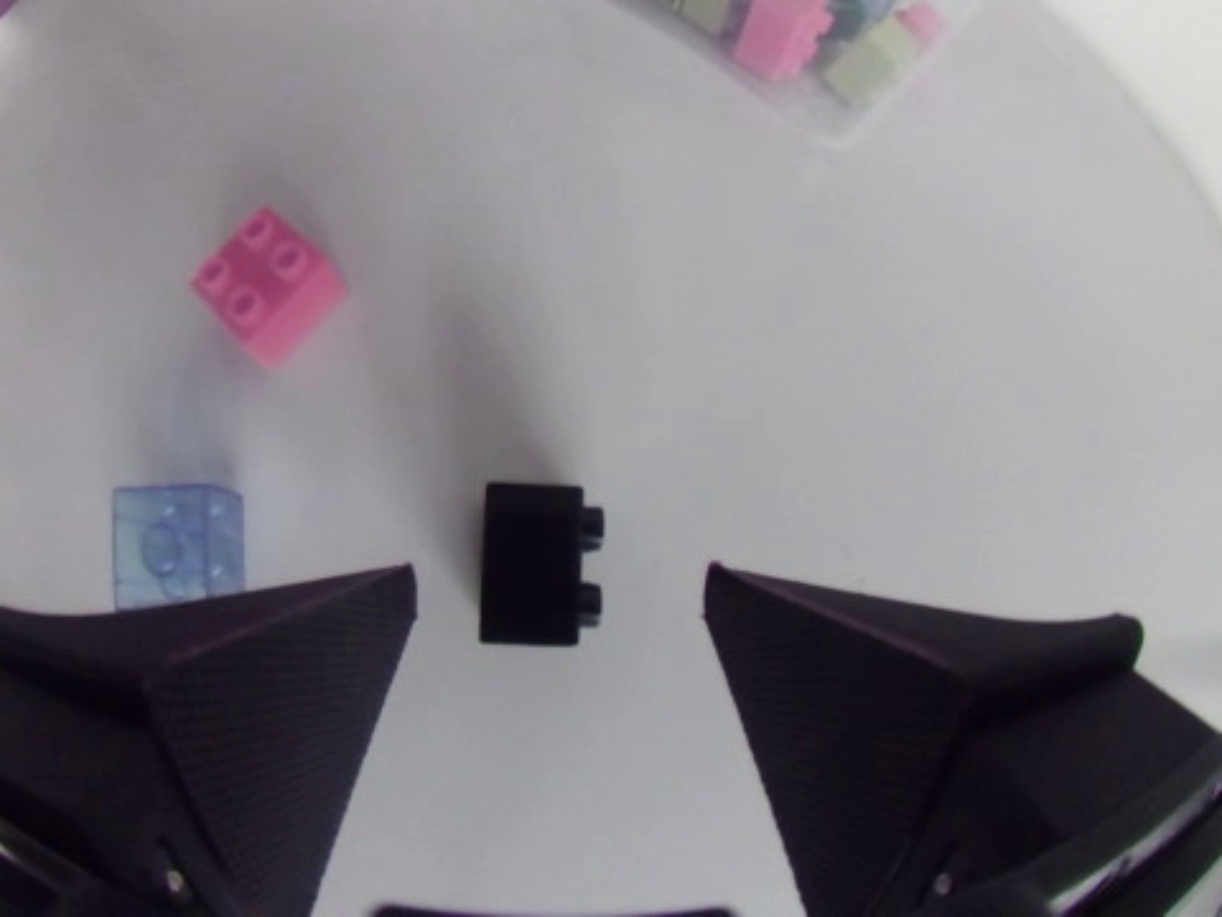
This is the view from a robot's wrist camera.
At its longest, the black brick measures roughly 3.1 centimeters.
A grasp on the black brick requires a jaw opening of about 1.9 centimeters.
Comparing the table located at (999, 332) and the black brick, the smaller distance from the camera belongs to the black brick.
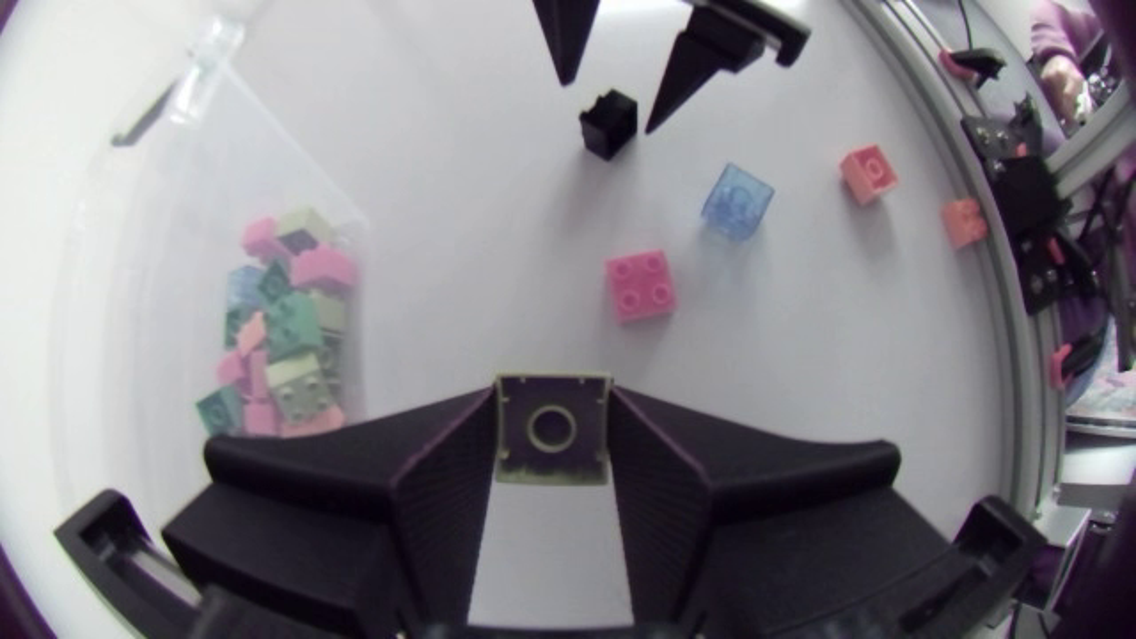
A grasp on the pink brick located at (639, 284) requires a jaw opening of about 3.2 centimeters.
